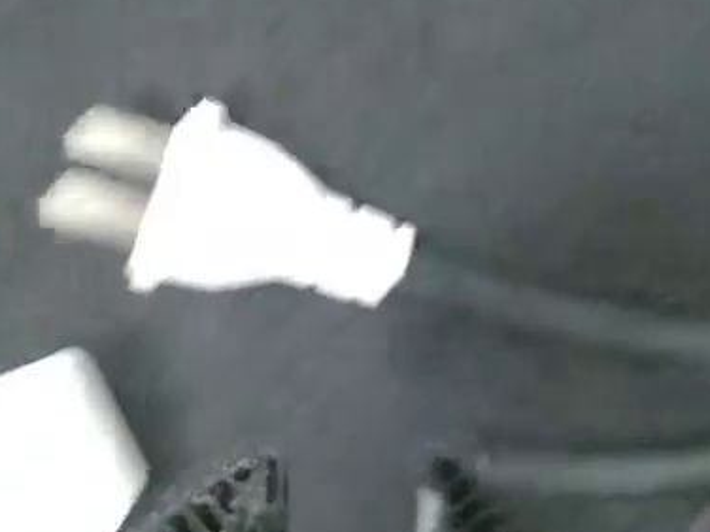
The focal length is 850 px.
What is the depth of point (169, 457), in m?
0.162
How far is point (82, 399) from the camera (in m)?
0.156
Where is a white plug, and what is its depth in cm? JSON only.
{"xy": [233, 217], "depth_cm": 14.4}
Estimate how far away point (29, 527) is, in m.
0.161
